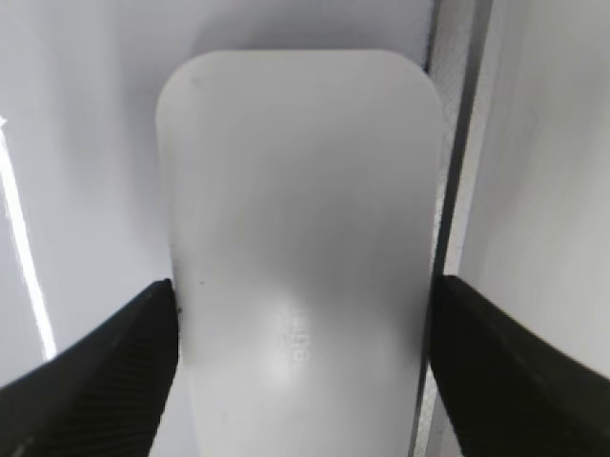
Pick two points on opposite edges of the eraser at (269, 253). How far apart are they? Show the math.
Physical size ≈ 6.1 cm
Edges: (172, 253), (432, 253)
Size in pixels = 432 - 172 = 260 px
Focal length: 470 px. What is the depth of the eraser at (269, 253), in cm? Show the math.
Depth = focal length · physical size / size in pixels = 470 · 6.1 / 260 = 11.0 cm
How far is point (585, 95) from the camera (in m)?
0.135
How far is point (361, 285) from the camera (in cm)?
11.0
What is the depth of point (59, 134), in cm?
13.4
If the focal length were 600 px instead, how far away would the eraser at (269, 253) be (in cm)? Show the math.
Depth = focal length · physical size / size in pixels = 600 · 6.1 / 260 = 14.1 cm
